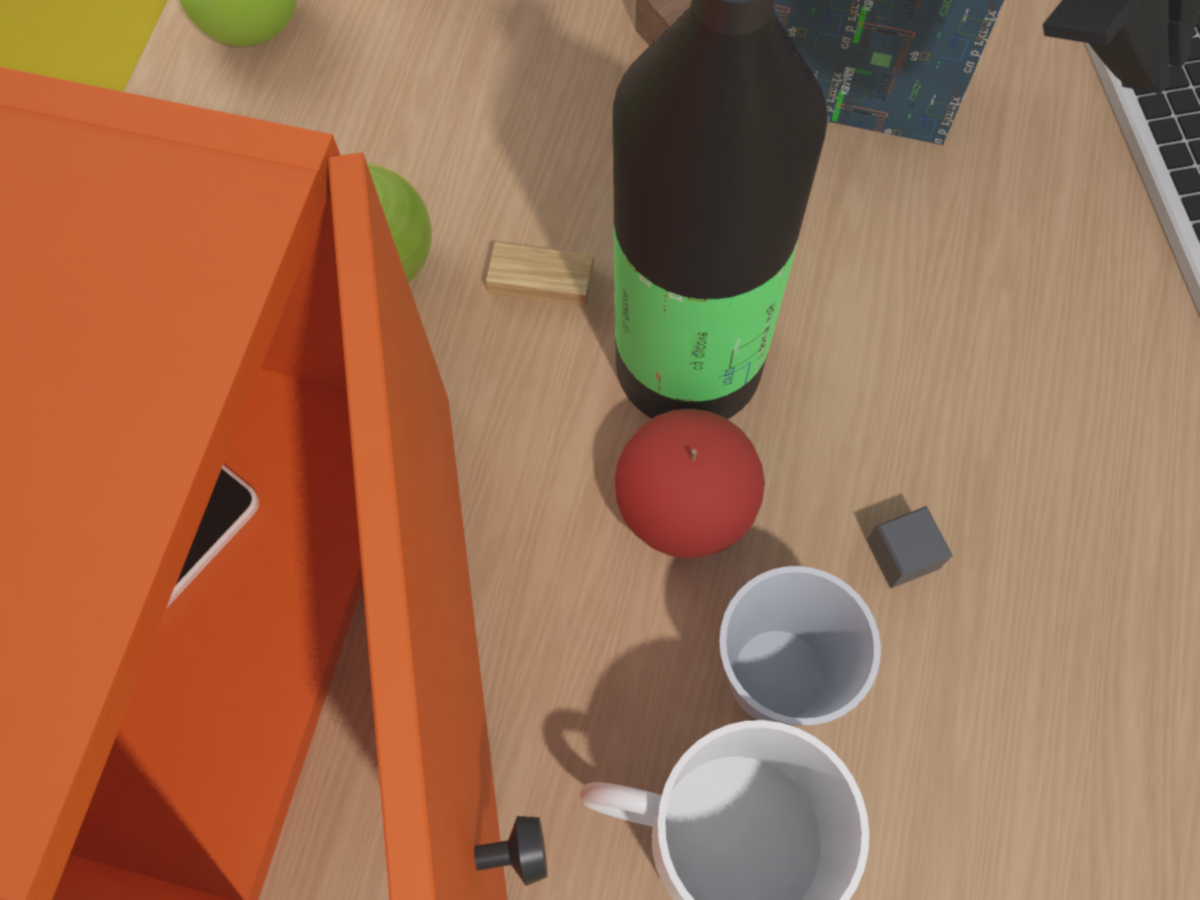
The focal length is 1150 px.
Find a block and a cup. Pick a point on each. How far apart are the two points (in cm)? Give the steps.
Block: pixel (909, 547), depth ≈ 61.3 cm
Cup: pixel (799, 646), depth ≈ 62.1 cm
Difference across the image ≈ 7.9 cm
Depth difference = 62.1 − 61.3 = 0.8 cm
Total distance = √(difference across the image² + depth difference²) = √(7.9² + 0.8²) = 7.9 cm
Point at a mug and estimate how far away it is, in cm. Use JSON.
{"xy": [751, 818], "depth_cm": 59.0}
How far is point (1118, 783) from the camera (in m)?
0.60
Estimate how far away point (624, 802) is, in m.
0.51
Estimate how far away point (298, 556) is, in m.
0.63
